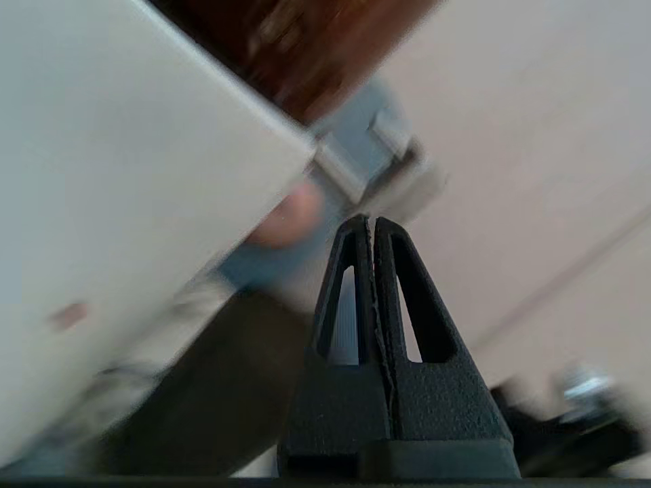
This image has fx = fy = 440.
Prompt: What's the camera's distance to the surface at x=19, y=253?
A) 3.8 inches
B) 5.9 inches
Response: B

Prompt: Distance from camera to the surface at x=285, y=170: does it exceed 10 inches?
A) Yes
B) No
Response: B

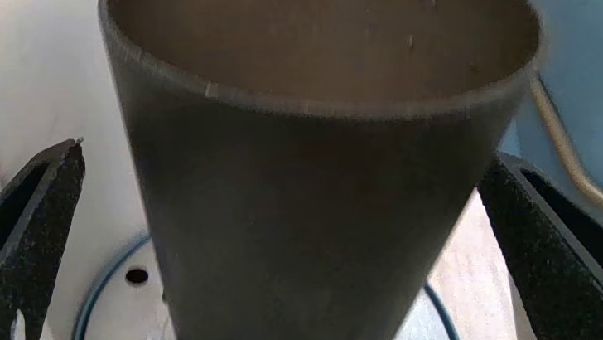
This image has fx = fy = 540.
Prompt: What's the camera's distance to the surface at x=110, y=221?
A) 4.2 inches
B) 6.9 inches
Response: B

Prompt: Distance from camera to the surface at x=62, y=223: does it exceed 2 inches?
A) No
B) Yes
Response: B

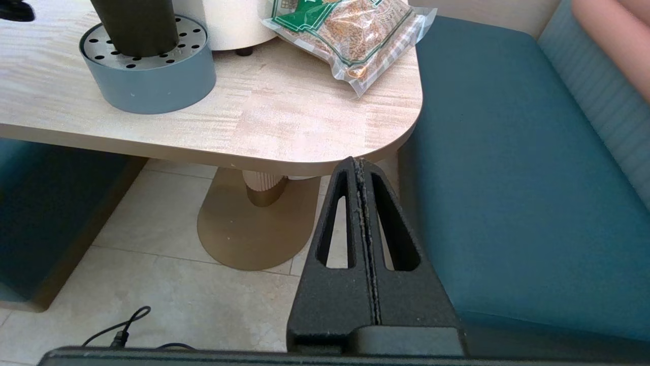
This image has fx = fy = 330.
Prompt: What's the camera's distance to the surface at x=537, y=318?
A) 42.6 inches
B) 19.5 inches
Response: B

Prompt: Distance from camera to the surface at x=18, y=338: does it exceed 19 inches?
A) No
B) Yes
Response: B

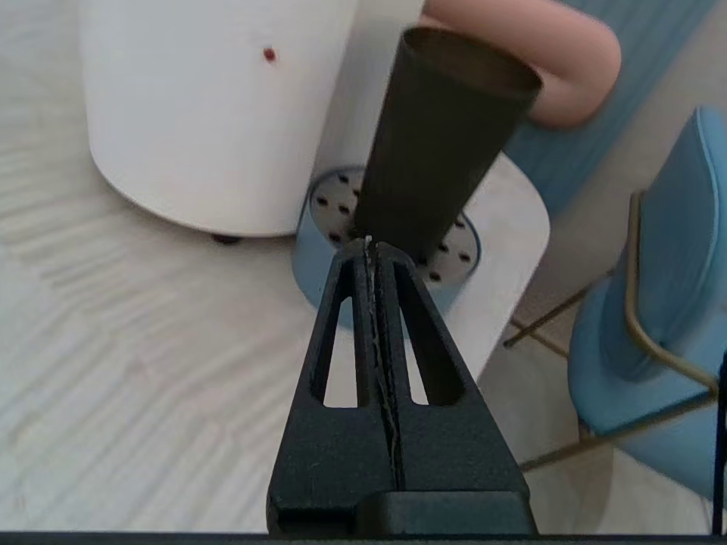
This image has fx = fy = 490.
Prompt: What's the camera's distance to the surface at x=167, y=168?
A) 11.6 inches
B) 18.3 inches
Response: A

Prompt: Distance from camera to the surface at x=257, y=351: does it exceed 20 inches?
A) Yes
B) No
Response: B

